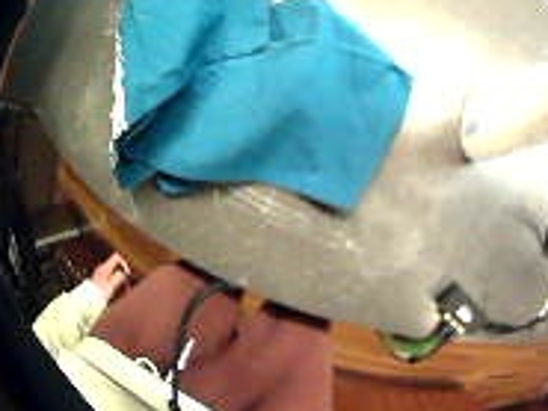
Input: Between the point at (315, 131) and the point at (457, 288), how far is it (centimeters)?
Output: Approximately 25.4 cm.
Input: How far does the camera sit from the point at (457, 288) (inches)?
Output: That's 9.0 in.
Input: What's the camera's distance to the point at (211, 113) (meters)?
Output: The depth is 0.253 m.
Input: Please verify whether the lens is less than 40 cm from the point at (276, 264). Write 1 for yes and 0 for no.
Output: 1
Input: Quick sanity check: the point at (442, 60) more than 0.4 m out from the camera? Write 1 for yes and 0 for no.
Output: 0
